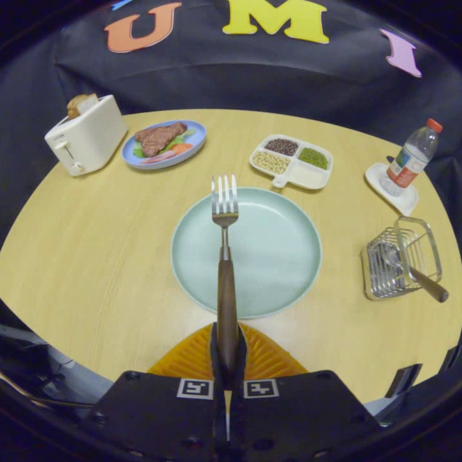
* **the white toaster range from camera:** 295 millimetres
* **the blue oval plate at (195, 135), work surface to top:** 33 millimetres
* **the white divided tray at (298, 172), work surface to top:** 18 millimetres
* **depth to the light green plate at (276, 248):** 288 millimetres
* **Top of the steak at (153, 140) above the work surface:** 47 millimetres
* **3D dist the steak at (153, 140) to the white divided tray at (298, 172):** 322 millimetres
